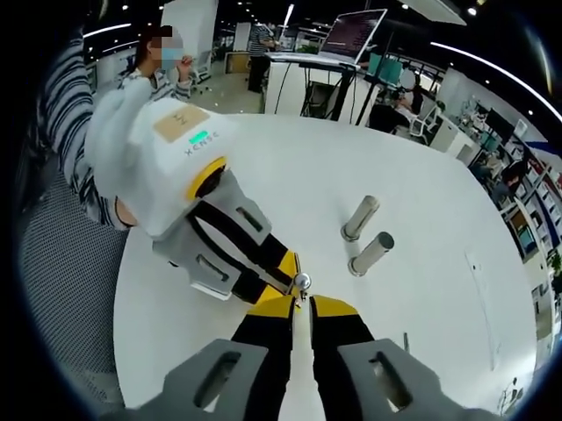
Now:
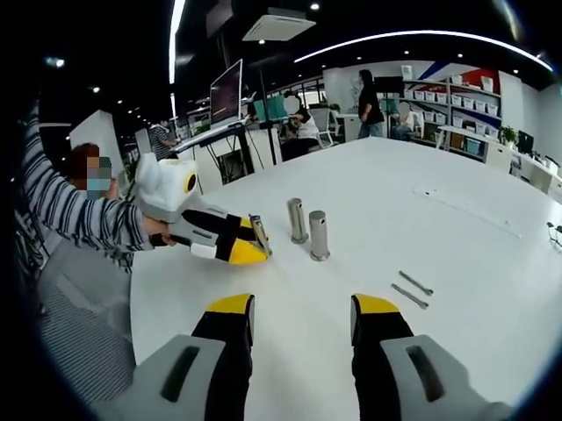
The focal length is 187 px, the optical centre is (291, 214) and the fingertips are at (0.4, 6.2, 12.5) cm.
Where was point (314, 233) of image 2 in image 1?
[369, 251]
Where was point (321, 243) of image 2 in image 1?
[367, 262]
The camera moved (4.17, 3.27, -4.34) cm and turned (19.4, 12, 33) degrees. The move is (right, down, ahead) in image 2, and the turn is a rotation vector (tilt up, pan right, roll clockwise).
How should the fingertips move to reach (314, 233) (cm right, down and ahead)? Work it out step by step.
In image 1: (369, 251)
Lens distortion: too large to triangulate
Depth by eye ≈ 21.3 cm
Right of the camera = (x - centre x) * depth / focal length = (314 - 291) * 21.3 / 187 = 2.6 cm
Down from the camera = (y - centre y) * depth / focal length = (233 - 214) * 21.3 / 187 = 2.2 cm
From the fingertips = (right, down, depth) - fingertips = (2.6, 2.2, 21.3) - (0.4, 6.2, 12.5) = (2.2, -4.0, 8.8) cm
Would closing now pinch that exact spot? no
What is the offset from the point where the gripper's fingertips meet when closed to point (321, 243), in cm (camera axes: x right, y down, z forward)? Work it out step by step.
In image 1: (367, 262)
Lens distortion: too large to triangulate
Depth by eye ≈ 21.9 cm
Right of the camera = (x - centre x) * depth / focal length = (321 - 291) * 21.9 / 187 = 3.5 cm
Down from the camera = (y - centre y) * depth / focal length = (243 - 214) * 21.9 / 187 = 3.4 cm
From the fingertips = (right, down, depth) - fingertips = (3.5, 3.4, 21.9) - (0.4, 6.2, 12.5) = (3.1, -2.8, 9.4) cm
Would closing now pinch that exact spot? no
